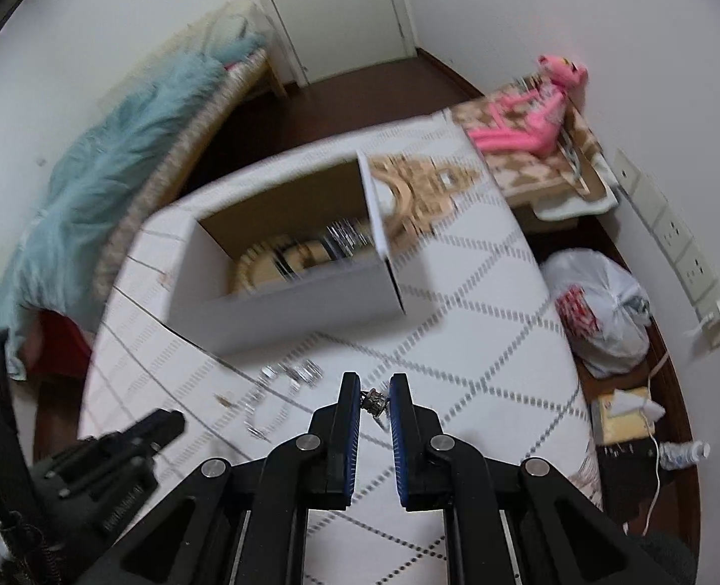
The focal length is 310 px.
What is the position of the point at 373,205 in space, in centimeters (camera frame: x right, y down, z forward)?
(0.9, -5.7, 19.8)

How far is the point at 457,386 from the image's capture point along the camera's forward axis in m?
0.19

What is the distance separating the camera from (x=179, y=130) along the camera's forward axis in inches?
30.21

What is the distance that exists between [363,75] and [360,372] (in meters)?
2.24

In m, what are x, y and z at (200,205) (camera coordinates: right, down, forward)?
(-0.253, -0.138, 0.429)

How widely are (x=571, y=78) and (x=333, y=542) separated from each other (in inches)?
34.29

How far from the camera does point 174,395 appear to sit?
0.25 meters

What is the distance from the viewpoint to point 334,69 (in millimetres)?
1922

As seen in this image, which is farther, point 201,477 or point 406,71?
point 406,71

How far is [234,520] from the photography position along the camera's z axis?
0.05 meters

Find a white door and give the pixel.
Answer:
(336,13)

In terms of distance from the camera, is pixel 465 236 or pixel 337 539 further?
pixel 465 236

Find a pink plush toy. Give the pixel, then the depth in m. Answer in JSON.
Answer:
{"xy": [537, 114], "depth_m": 0.495}

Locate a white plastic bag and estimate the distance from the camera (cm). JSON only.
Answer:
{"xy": [602, 309], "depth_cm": 41.6}

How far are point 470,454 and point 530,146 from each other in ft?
2.52

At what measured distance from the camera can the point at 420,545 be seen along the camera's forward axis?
0.14 metres

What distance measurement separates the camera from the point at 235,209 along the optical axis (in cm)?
27.4

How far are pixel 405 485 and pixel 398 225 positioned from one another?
0.25 meters

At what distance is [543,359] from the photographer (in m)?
0.18

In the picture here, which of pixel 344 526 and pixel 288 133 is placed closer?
pixel 344 526
